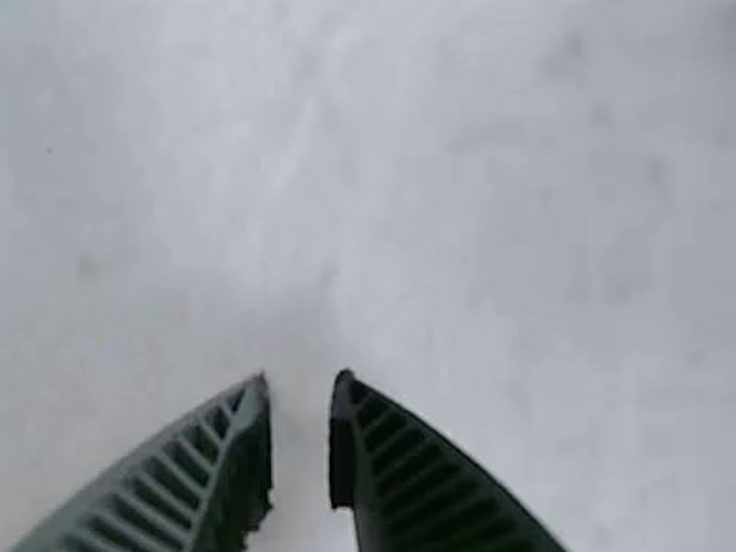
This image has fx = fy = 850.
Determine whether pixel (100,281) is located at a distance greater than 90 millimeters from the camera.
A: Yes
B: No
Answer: A
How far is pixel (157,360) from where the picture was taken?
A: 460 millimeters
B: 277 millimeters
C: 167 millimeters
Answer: C
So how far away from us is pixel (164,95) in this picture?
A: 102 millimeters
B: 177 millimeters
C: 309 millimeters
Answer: B
